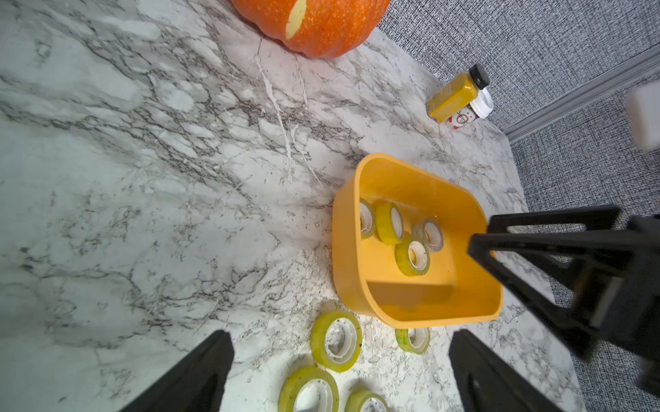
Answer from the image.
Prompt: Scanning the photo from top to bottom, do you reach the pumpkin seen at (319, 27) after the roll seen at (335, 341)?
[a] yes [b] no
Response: b

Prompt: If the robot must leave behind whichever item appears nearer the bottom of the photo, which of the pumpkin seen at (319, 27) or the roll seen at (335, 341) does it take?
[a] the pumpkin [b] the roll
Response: a

